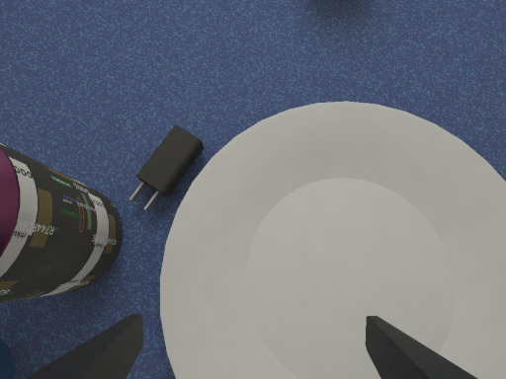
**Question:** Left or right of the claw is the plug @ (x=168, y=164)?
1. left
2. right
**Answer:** 1

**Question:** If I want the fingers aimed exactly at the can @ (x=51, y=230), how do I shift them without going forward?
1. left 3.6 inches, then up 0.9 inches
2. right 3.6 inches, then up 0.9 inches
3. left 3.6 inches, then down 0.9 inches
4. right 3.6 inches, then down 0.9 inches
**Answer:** 1

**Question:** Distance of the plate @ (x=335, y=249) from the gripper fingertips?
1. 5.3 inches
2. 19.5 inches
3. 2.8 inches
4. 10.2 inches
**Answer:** 1

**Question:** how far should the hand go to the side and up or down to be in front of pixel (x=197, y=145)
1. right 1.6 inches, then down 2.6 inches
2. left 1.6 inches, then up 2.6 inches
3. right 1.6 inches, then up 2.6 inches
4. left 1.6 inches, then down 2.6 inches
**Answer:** 2

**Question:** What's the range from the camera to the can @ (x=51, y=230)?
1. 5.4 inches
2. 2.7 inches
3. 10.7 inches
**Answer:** 1

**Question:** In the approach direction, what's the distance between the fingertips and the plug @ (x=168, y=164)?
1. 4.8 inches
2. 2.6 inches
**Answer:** 1

